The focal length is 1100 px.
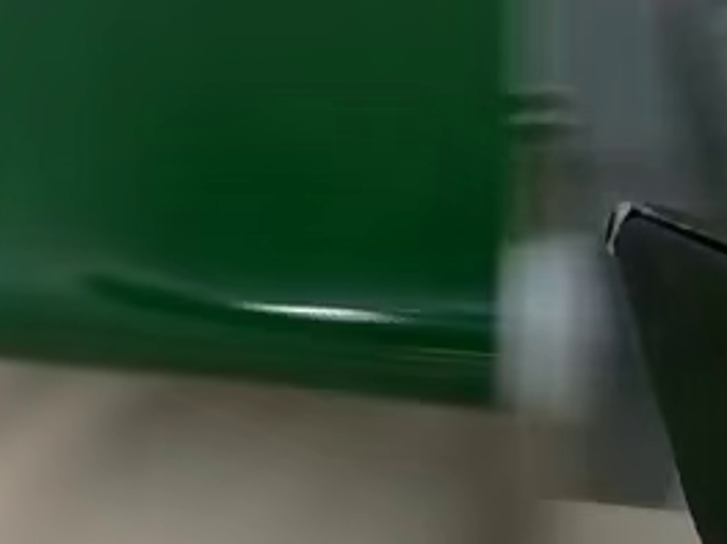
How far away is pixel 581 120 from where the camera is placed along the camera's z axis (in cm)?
12.1

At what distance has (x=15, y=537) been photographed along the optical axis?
0.156 meters

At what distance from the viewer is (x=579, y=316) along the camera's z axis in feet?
0.357

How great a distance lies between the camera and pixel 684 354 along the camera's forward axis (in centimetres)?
9.7

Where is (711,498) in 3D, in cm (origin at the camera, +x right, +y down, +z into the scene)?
(2.7, 1.8, 9.4)

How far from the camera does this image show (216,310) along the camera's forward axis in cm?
11.8

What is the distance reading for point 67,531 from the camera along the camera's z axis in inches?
6.15

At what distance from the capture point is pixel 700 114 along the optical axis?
0.563 ft

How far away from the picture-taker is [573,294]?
0.110 m

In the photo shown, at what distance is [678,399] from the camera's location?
9.9cm
